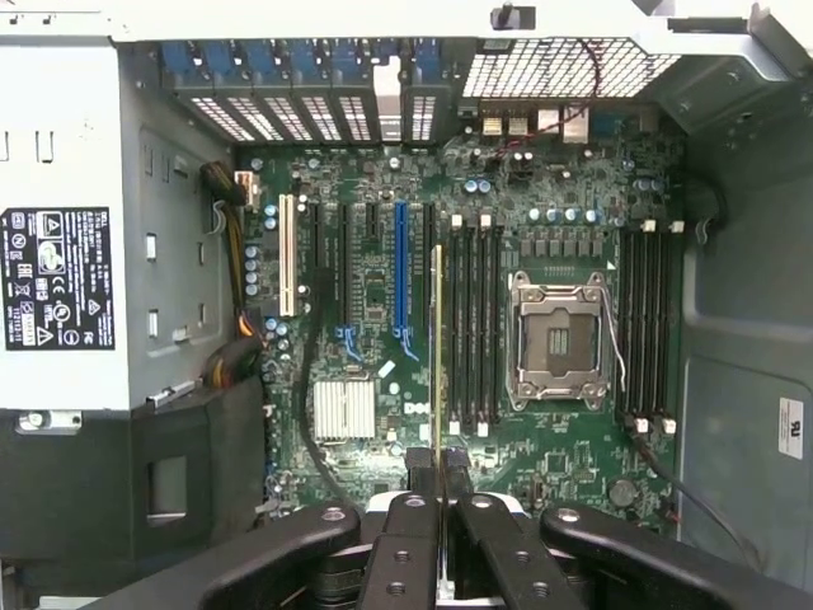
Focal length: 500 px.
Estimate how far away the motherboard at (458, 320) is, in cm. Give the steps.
Physical size ≈ 30.8 cm
Endpoints: (262, 320), (678, 320)
Size in the image = 678 - 262 = 416 px
Depth = focal length · physical size / size in the image = 500 · 30.8 / 416 = 37.0 cm
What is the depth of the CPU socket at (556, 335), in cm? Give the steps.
Physical size ≈ 8.2 cm
Endpoints: (556, 286), (556, 398)
Size in the image = 398 - 286 = 112 px
Depth = focal length · physical size / size in the image = 500 · 8.2 / 112 = 36.6 cm
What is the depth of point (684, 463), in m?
0.37
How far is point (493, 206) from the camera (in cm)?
36.5
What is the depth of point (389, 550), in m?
0.09
